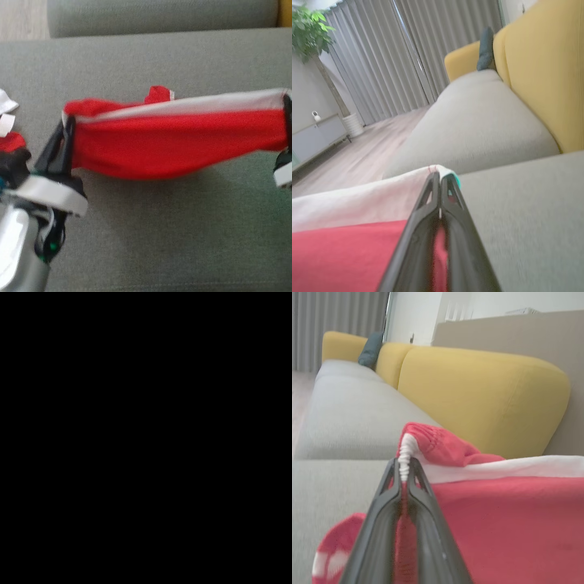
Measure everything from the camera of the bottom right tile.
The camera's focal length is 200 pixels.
**How much extra depth does the surface at [371, 395] have over the yellow backrest at [480, 397]? (Unit: m) Format: JSON**
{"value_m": 0.21}

**Am I right that the surface at [335, 342] is closer to the camera than the surface at [371, 330], or not? Format: JSON**
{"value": true}

**What is the distance between the camera and the surface at [460, 304]? (Unit: m) Format: JSON**
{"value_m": 1.78}

**Depth to the surface at [410, 465], please. (Unit: m) Format: JSON**
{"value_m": 0.10}

**Depth of the surface at [395, 318] minus depth of the surface at [495, 489]? (Unit: m) Format: JSON**
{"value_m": 2.78}

**What is the true 3D distance from the yellow backrest at [480, 397] to the surface at [335, 342]? (Unit: m) Format: JSON**
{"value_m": 2.33}

